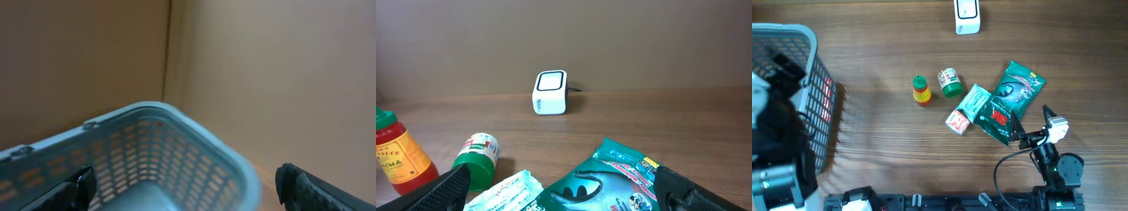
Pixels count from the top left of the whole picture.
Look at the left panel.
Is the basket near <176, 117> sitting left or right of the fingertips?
Left.

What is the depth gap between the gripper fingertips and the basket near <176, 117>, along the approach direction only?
11.3 in.

